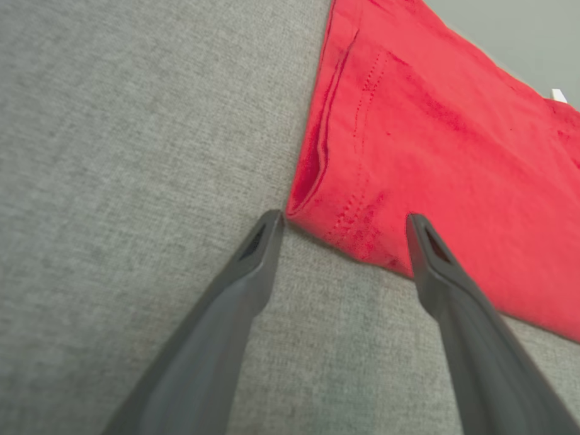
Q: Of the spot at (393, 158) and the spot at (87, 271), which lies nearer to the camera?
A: The spot at (87, 271)
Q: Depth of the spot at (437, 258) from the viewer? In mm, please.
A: 77mm
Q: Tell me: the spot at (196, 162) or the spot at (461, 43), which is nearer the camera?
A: The spot at (196, 162)
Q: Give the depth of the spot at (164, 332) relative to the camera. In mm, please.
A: 81mm
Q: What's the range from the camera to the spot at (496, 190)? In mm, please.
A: 146mm
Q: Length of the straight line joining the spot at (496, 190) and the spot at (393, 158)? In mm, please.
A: 68mm
